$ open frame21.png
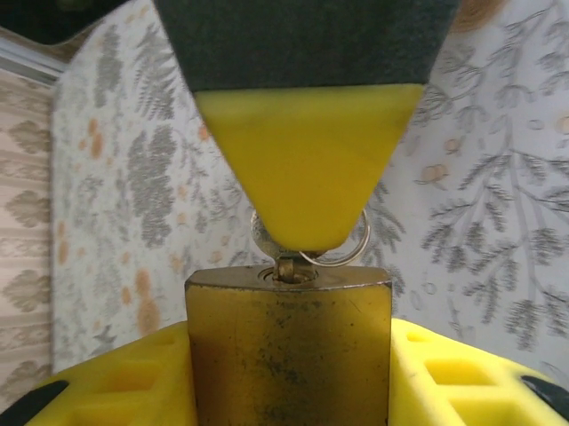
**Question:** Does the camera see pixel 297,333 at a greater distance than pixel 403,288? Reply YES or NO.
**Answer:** NO

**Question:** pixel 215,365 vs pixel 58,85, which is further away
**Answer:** pixel 58,85

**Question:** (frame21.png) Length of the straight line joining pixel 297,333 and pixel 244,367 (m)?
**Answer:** 0.013 m

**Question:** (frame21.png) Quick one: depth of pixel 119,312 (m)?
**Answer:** 0.419 m

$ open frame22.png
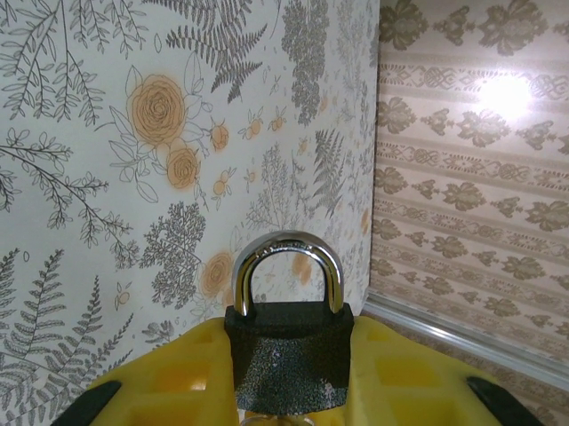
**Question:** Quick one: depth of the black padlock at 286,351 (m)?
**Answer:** 0.085 m

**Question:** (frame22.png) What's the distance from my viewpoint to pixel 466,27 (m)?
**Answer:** 0.448 m

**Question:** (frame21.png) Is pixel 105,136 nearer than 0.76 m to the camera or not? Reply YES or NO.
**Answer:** YES

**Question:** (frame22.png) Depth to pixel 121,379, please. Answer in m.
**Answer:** 0.065 m

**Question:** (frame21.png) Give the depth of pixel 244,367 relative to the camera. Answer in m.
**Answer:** 0.072 m

